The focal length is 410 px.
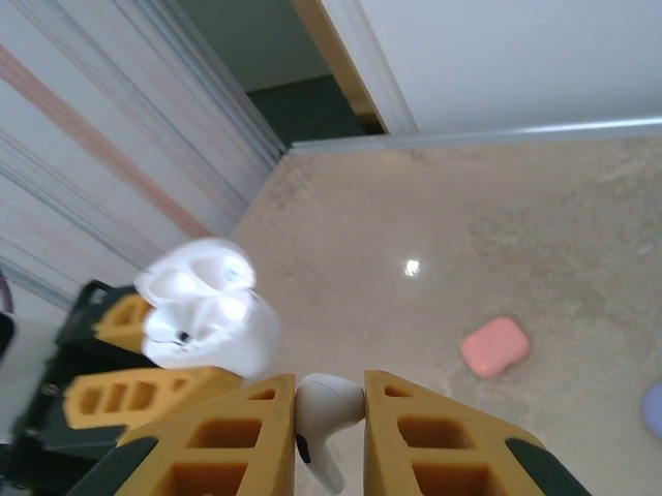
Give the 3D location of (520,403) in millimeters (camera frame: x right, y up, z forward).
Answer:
(173, -142, 364)

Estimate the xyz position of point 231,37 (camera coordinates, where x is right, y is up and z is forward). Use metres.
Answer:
(-0.725, 1.548, 3.014)

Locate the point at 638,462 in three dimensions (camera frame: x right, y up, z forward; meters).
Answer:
(0.232, -0.162, 0.303)

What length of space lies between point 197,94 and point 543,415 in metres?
0.74

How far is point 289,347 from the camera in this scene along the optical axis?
1.767ft

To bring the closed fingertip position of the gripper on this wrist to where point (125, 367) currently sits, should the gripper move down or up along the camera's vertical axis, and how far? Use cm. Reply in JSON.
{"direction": "down", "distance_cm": 2.3}

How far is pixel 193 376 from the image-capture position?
0.14 meters

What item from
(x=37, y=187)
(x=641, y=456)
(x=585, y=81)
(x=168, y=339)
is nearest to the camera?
(x=168, y=339)

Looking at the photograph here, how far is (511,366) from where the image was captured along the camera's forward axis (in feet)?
1.27

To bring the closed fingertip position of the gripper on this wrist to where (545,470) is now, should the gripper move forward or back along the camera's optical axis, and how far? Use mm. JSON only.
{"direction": "back", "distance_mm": 38}

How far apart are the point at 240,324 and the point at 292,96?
320.4 cm

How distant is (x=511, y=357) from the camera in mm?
376

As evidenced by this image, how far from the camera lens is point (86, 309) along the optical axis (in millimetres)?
186

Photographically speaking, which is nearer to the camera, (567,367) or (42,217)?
(567,367)

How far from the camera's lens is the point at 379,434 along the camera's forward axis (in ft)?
0.22

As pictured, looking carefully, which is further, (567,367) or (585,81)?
(585,81)

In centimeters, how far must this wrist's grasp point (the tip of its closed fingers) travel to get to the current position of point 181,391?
6.9

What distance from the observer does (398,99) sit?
28.82 inches

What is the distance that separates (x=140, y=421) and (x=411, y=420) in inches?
4.14

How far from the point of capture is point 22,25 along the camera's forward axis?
566mm

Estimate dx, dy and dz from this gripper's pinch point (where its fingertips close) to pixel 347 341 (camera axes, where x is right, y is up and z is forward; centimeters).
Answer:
(2.2, -8.4, 40.5)

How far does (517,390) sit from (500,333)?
0.173ft

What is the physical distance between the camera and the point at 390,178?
2.109ft

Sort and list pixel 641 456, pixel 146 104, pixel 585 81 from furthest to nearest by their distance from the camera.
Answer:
pixel 146 104, pixel 585 81, pixel 641 456

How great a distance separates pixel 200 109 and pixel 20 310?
0.45 meters

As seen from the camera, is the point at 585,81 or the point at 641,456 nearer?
the point at 641,456

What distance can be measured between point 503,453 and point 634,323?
0.39 meters
